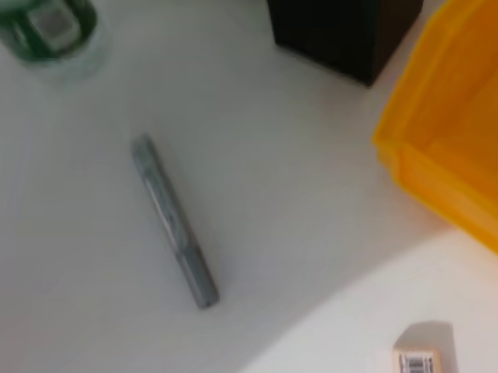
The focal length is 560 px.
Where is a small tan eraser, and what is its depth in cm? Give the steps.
Pixel: (417, 366)
Opposite edges: (393, 366), (440, 366)
Size in pixels = 440 - 393 = 47 px
Physical size ≈ 2.3 cm
Depth = focal length · physical size / size in pixels = 560 · 2.3 / 47 = 27.4 cm
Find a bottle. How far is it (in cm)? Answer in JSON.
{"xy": [36, 8], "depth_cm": 30.6}
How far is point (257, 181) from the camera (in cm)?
33.0
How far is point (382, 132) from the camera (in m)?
0.266
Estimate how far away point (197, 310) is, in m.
0.301
